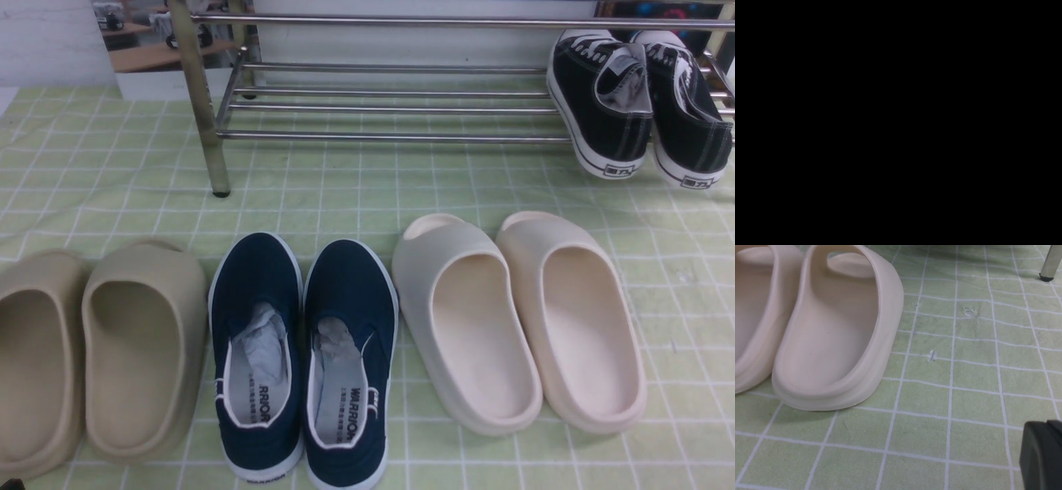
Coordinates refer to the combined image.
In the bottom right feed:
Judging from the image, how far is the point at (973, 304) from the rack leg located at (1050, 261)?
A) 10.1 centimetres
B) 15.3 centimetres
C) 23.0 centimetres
B
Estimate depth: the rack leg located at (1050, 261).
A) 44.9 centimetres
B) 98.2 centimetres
A
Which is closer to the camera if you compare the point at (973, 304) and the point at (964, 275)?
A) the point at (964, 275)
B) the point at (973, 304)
B
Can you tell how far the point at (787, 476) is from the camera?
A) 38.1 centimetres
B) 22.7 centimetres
B
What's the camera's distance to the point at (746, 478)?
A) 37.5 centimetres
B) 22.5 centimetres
B
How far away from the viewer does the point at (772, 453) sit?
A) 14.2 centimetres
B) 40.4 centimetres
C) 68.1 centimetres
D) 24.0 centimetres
D
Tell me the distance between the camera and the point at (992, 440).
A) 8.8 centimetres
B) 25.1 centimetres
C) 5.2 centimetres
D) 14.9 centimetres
B
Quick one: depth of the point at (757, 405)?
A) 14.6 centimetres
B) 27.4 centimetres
B
